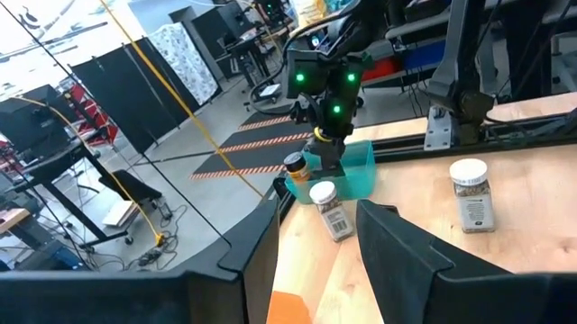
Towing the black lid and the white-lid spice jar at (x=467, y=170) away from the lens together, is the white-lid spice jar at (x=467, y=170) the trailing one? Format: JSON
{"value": "yes"}

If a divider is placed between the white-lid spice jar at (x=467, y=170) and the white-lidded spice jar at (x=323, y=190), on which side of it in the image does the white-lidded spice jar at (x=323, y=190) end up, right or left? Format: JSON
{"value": "left"}

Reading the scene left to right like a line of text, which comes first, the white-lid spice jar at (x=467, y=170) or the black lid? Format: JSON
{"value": "the black lid"}

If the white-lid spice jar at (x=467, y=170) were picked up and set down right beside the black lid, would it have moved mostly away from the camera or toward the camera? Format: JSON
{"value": "away from the camera"}

